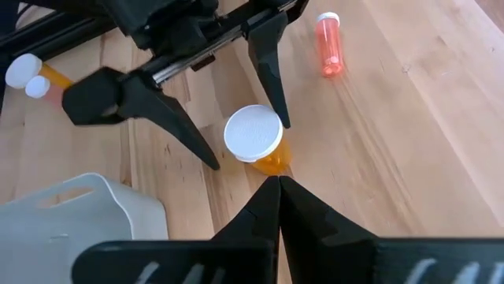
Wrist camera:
From the viewpoint of this photo, the white cap at (254, 128) is 18 cm away.
From the image, the width of the white cap at (254, 128) is estimated at 4 cm.
Measured in 3D, the distance from the white cap at (254, 128) to the bottle at (327, 20) is 16 cm.
In this image, the depth of the bottle at (327, 20) is roughly 26 cm.
